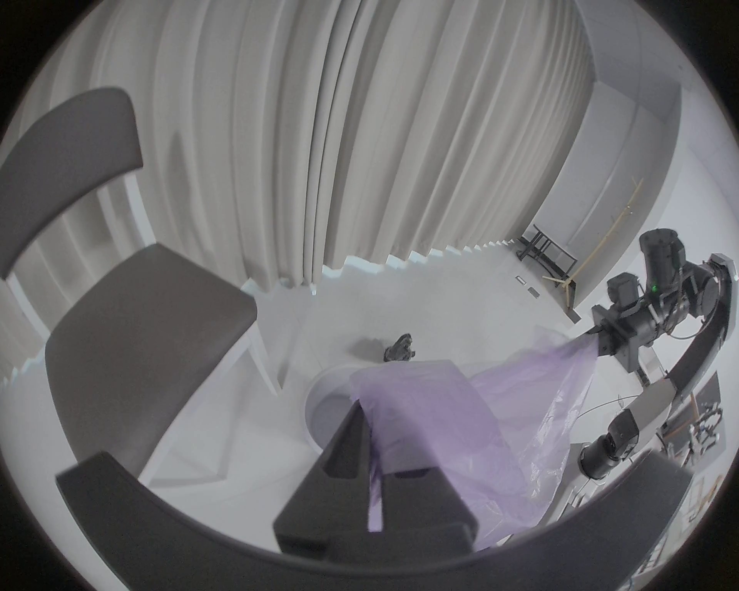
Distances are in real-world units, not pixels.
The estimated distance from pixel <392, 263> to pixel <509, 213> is 148.1 cm.
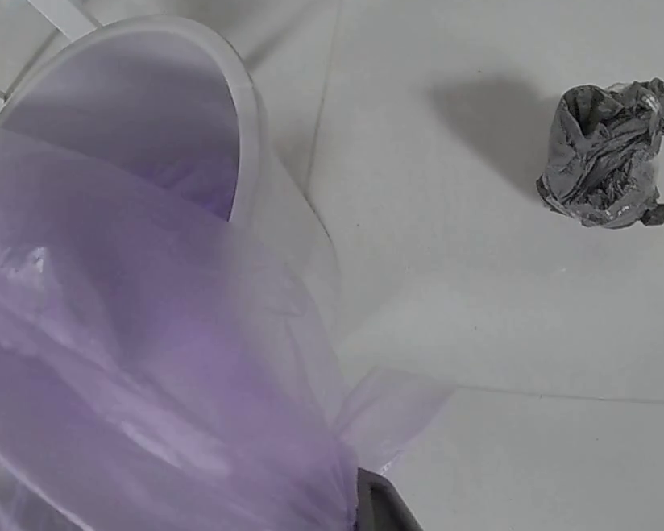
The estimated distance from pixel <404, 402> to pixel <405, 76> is 33.0 cm.
